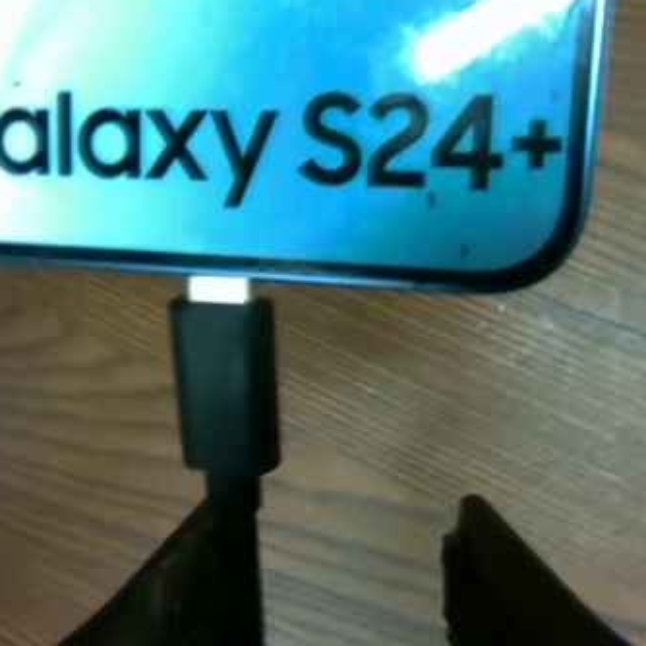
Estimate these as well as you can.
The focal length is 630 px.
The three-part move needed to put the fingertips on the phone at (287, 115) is 1 cm to the left, 6 cm up and 1 cm back.
